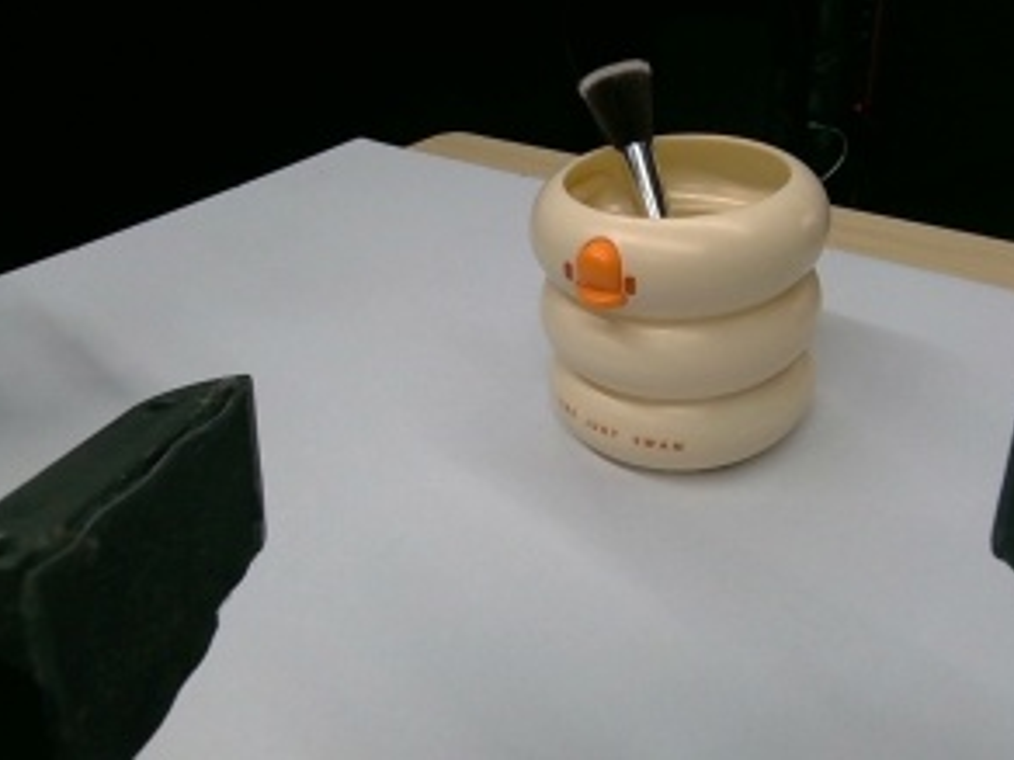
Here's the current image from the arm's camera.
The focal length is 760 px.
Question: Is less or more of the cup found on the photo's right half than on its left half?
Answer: more

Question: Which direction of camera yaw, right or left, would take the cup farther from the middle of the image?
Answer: left

